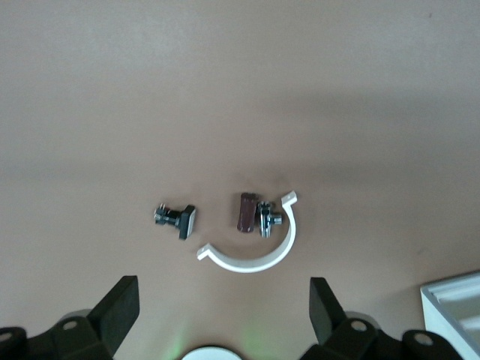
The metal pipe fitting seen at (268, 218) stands 1 inch high.
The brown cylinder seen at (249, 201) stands 1 inch high.
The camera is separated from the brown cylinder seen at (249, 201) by 18 inches.
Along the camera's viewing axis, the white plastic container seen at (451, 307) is 21 inches out.
